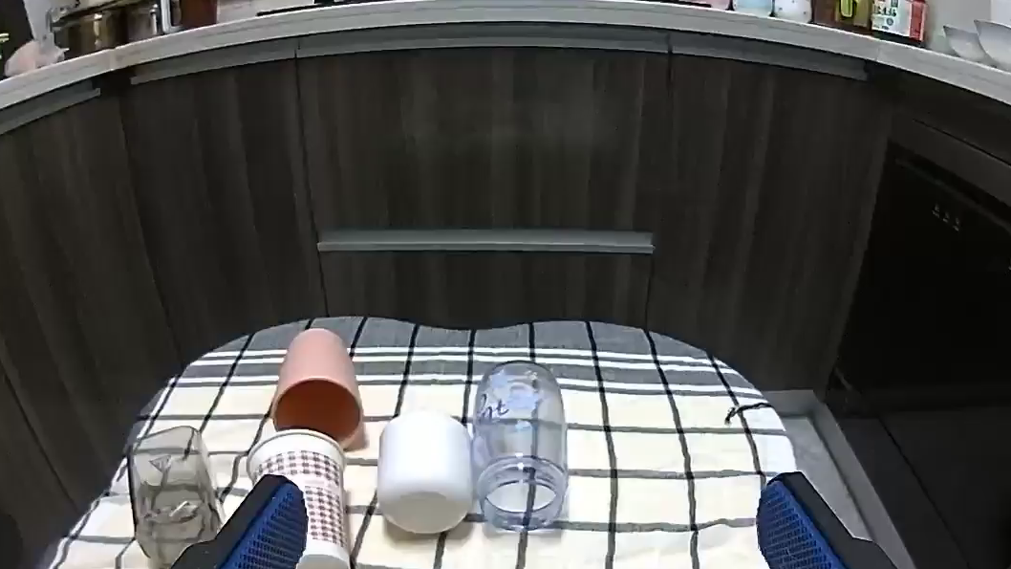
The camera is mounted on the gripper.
Operator: Would the white cup @ x=425, y=473 make it through a 0.1 meters-wide passage?
Robot: Yes.
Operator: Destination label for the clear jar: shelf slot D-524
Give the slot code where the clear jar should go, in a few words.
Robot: Shelf slot D-524
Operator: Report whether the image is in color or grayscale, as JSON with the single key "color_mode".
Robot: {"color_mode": "color"}
Operator: How long is the white cup @ x=425, y=473, measured along its longest visible side? Roughly is fine. Use a full sentence.
Robot: The maximum extent of the white cup @ x=425, y=473 is roughly 0.09 meters.
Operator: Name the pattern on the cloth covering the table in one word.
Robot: Plaid
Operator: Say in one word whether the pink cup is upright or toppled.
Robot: Toppled
